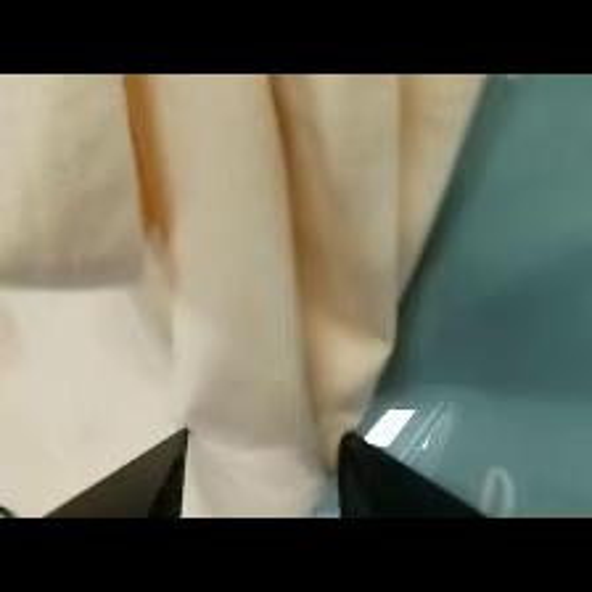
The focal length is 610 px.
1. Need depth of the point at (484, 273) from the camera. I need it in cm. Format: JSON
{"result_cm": 13.7}
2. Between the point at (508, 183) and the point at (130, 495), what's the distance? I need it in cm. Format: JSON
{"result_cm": 10.7}
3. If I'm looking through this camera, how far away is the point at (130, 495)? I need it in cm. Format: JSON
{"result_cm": 14.1}
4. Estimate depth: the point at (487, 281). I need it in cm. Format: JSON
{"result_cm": 13.8}
